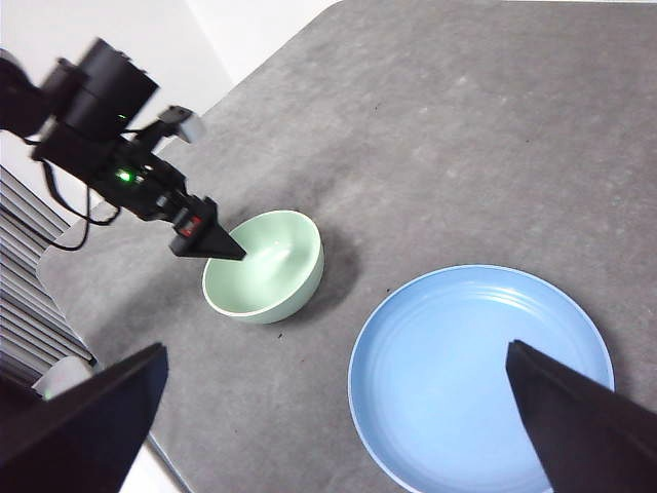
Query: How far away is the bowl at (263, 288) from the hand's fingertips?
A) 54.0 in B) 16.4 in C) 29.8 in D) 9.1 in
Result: B)
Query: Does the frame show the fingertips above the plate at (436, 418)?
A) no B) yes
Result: B)
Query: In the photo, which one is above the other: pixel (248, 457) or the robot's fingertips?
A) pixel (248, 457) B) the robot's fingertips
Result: B)
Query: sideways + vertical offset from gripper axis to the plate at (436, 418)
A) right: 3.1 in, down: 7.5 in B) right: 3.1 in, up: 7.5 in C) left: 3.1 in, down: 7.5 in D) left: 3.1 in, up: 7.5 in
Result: A)
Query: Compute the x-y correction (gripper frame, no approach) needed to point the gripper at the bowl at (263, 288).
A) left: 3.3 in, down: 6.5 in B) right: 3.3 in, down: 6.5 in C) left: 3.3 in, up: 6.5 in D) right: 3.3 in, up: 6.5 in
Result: A)
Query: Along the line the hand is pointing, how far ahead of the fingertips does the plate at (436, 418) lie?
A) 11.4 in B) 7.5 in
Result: B)
